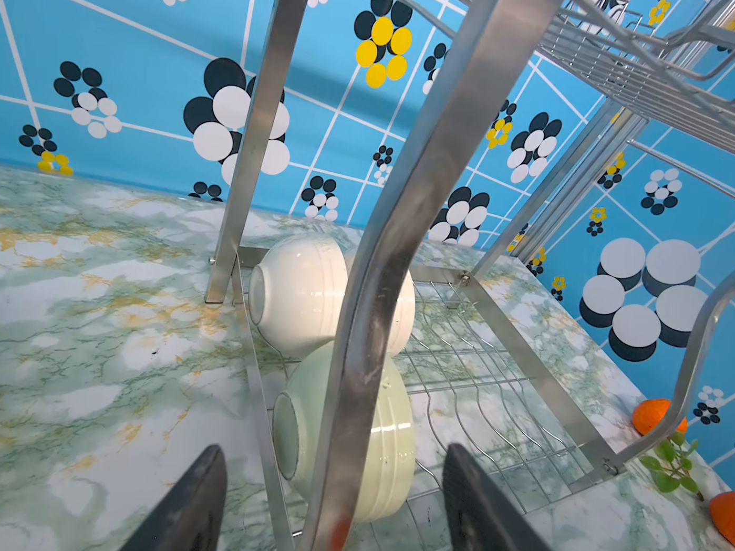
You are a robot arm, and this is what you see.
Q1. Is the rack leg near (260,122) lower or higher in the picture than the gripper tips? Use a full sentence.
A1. The rack leg near (260,122) is higher in the picture.

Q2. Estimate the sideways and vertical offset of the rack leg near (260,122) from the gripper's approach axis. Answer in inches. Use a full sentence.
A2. The alignment correction needed for the rack leg near (260,122) in the gripper's frame is 2.2 inches to the left and 2.1 inches up.

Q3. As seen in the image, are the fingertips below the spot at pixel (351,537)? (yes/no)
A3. No.

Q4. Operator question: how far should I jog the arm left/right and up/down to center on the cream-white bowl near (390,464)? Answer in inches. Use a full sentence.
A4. In the wrist camera view, aligning the jaws with the cream-white bowl near (390,464) takes a move of 1.5 inches to the right and 4.4 inches down.

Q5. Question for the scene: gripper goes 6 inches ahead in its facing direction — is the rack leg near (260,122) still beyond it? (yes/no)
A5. Yes

